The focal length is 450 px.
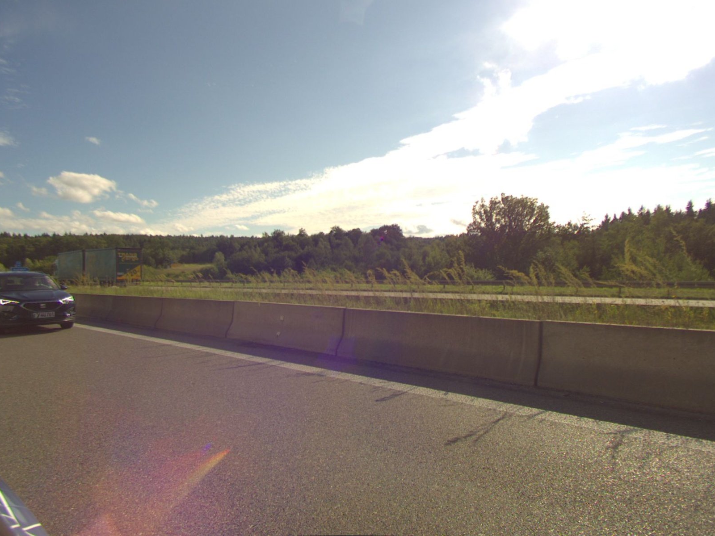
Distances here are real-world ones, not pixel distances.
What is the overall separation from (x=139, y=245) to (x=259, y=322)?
37.6 meters

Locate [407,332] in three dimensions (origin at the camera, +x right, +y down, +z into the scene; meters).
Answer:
(0.82, 1.01, 7.25)

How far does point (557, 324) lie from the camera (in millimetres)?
5865

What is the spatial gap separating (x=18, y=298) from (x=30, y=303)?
287 millimetres

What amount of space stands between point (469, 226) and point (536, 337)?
69.4 metres

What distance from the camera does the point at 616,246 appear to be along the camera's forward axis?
62.8 m

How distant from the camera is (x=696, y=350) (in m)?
4.91

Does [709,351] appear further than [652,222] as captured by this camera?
No

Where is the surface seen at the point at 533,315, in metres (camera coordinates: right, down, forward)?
(2.58, 0.68, 6.58)

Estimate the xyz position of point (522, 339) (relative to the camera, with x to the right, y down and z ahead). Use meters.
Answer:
(2.24, 0.94, 6.11)

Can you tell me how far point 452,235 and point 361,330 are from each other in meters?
64.6

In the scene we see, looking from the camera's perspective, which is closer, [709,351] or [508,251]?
[709,351]

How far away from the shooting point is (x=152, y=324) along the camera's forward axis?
1254 centimetres

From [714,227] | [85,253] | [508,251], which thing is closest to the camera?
[85,253]

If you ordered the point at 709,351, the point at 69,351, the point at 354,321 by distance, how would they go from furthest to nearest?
1. the point at 69,351
2. the point at 354,321
3. the point at 709,351

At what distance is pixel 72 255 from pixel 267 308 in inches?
1993

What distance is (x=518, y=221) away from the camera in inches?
2626

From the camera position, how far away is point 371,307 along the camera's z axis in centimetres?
880

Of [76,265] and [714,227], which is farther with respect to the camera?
[714,227]

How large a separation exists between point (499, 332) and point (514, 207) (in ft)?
207

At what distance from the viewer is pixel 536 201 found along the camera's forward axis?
218ft

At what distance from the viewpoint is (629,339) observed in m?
5.28

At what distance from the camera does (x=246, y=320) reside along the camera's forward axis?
10102 mm
